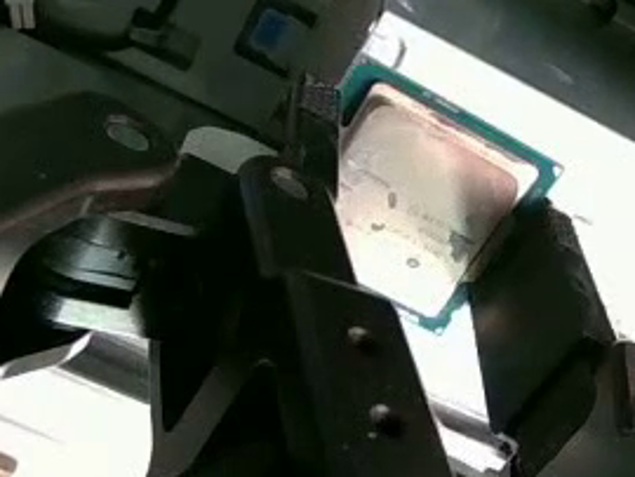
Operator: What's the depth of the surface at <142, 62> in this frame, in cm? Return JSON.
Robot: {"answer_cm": 34.4}
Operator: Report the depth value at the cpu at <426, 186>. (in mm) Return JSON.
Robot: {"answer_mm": 147}
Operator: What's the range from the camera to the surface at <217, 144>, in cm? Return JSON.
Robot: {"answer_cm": 12.8}
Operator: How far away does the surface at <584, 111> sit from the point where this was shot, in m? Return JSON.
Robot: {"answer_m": 0.192}
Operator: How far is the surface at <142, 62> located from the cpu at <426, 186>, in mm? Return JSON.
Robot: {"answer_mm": 220}
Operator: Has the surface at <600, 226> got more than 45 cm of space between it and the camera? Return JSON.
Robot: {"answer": false}
